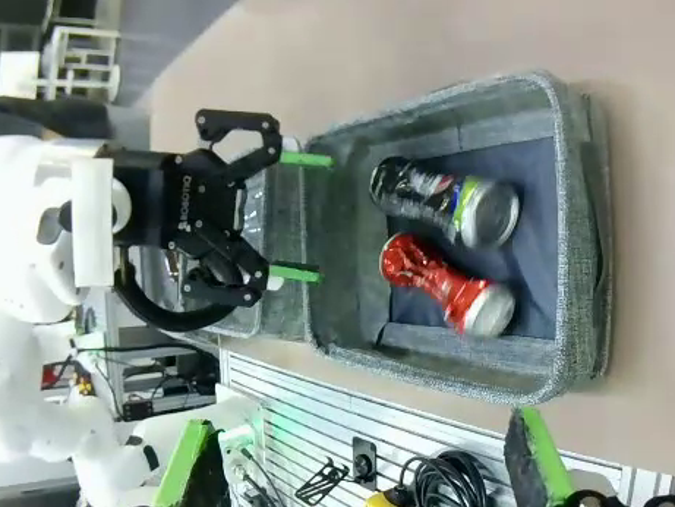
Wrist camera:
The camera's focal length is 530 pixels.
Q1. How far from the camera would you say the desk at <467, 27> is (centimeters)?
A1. Roughly 46.3 cm.

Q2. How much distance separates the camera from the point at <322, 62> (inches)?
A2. 25.6 in, roughly.

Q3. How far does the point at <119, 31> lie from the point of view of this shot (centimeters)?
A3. Looks like 479.9 cm.

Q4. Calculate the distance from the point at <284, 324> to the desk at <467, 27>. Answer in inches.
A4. Just about 14.3 in.

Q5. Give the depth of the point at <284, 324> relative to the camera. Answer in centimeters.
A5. Approximately 58.2 cm.

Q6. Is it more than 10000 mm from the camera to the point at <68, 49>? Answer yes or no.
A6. no

